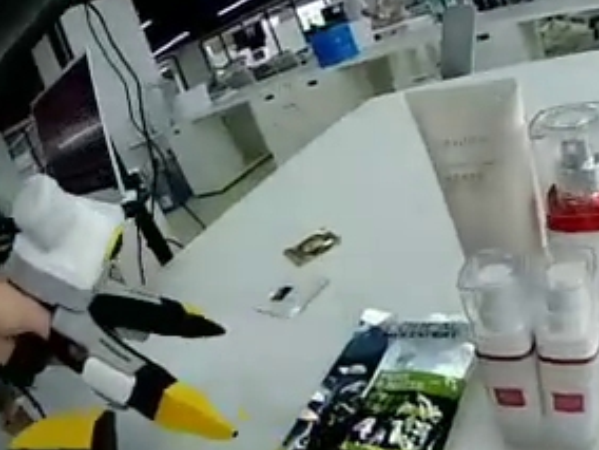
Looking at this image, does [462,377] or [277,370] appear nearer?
[462,377]

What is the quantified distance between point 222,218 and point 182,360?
0.404 metres

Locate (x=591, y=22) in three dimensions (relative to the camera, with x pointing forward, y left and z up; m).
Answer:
(3.117, -2.618, 1.894)

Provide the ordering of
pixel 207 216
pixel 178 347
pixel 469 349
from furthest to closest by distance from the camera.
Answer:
pixel 207 216 > pixel 178 347 > pixel 469 349

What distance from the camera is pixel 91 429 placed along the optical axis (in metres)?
0.092

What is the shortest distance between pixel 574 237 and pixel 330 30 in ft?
9.704

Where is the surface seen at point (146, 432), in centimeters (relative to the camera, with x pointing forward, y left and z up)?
(35.9, 14.6, -18.7)

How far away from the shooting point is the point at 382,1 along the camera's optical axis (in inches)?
200.87

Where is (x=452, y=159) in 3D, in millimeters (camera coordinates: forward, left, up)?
(203, -73, 32)

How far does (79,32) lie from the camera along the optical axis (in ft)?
12.641

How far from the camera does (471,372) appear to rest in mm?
270

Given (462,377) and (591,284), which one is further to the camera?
(462,377)

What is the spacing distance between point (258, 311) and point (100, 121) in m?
0.399

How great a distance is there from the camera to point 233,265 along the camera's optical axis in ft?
1.988

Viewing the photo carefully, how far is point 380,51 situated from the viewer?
8.594ft

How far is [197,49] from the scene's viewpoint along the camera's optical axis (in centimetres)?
559.4

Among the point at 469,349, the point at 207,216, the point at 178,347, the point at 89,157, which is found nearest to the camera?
the point at 469,349

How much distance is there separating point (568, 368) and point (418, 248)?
291 mm

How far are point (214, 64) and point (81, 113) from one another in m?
5.340

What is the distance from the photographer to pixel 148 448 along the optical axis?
1.108 feet

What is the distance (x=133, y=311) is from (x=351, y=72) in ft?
8.995

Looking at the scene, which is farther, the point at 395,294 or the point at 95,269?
the point at 395,294

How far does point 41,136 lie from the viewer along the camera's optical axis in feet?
2.649
